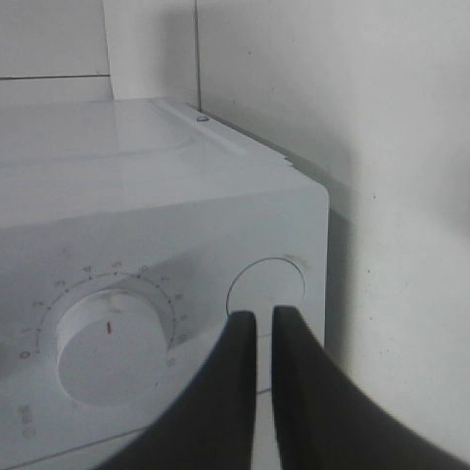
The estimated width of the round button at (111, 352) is 3.5 cm.
